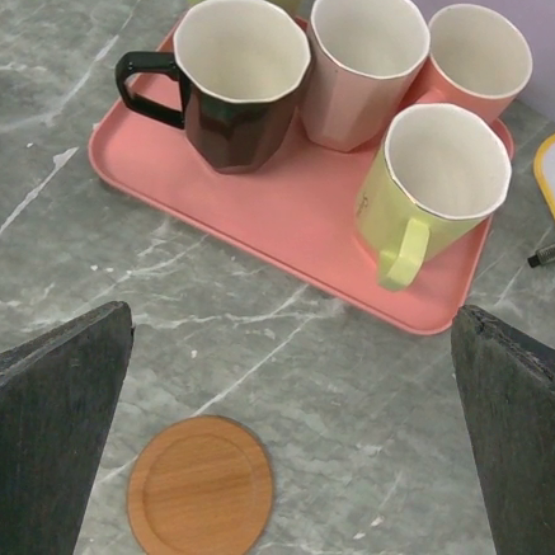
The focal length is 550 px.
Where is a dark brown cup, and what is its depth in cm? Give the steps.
Pixel: (236, 65)
Endpoints: (181, 129), (269, 4)
Size in pixels = √((269 - 181)² + (129 - 4)²) = 153 px
Physical size ≈ 10.0 cm
Distance from the camera = focal length × physical size / size in pixels = 550 × 10.0 / 153 = 35.9 cm
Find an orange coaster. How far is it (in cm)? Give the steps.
Pixel: (200, 492)
Endpoints: (128, 485), (272, 485)
Size in pixels = 272 - 128 = 144 px
Physical size ≈ 8.8 cm
Distance from the camera = focal length × physical size / size in pixels = 550 × 8.8 / 144 = 33.6 cm
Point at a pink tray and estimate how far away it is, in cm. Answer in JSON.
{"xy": [277, 211], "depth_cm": 42.7}
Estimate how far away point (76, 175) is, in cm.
40.9
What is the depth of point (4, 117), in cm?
41.5
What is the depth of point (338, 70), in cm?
35.1
